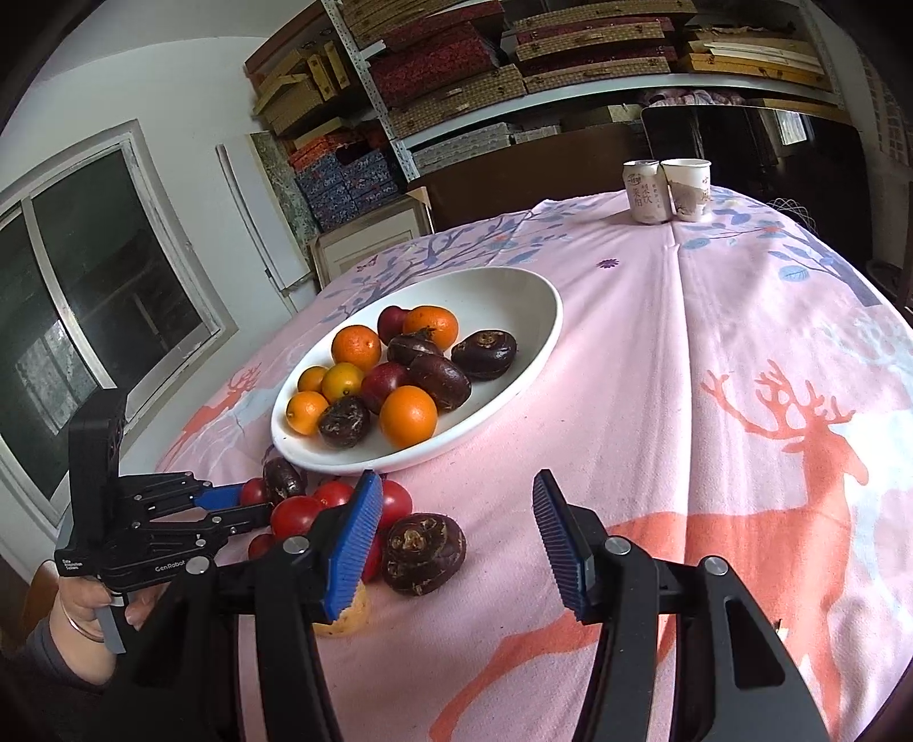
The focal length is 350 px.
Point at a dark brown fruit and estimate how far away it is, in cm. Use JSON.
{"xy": [426, 544], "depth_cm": 14.4}
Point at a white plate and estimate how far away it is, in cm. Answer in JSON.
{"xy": [514, 299], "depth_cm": 30.2}
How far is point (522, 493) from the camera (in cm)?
17.2
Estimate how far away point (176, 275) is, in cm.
106.0
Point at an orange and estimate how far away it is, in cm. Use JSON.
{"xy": [407, 413], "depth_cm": 20.1}
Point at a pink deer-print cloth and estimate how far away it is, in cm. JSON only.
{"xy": [720, 398], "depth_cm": 16.0}
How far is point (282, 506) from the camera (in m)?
0.150
